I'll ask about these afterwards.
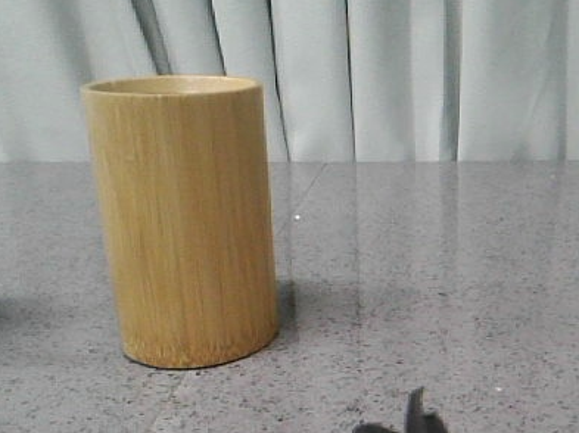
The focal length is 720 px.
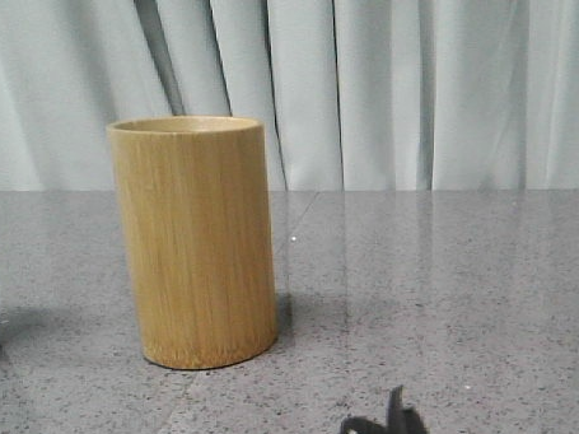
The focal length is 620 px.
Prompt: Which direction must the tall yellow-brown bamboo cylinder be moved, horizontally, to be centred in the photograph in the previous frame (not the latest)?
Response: Right

